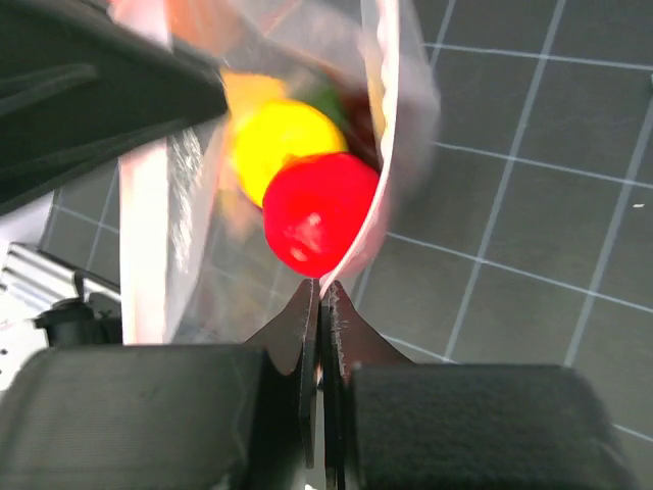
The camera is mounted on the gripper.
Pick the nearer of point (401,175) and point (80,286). point (401,175)
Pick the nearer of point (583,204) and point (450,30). point (583,204)
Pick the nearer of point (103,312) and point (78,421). point (78,421)
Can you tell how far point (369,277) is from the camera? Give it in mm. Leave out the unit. 446
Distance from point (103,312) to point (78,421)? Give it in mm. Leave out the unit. 630
